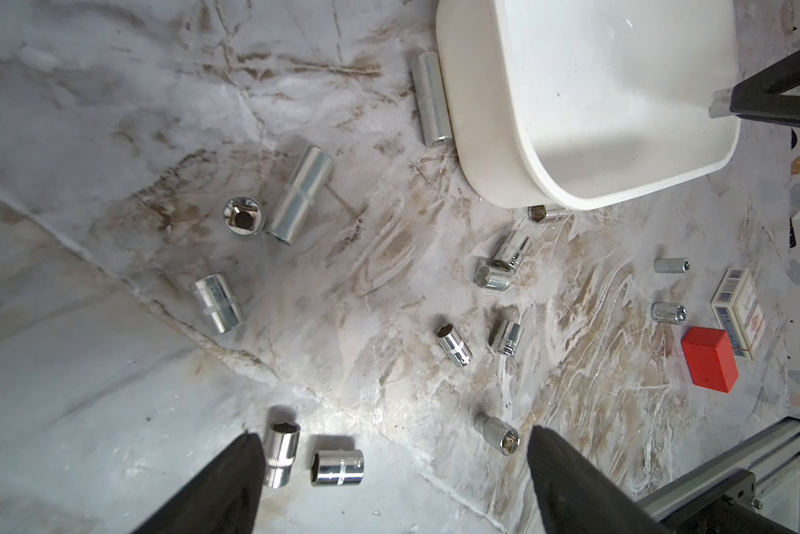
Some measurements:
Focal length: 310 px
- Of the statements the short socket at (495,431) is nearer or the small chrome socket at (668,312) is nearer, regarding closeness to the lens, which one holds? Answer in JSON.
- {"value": "the short socket is nearer"}
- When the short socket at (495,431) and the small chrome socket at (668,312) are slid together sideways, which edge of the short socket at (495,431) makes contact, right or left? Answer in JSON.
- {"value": "right"}
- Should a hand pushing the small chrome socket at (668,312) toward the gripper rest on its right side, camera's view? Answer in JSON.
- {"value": "yes"}
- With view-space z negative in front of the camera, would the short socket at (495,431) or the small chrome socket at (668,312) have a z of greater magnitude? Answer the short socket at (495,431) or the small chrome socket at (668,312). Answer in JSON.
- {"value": "the small chrome socket"}
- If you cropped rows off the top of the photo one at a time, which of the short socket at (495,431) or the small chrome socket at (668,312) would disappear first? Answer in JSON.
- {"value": "the small chrome socket"}
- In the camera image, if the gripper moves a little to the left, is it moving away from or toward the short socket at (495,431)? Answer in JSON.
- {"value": "away from"}
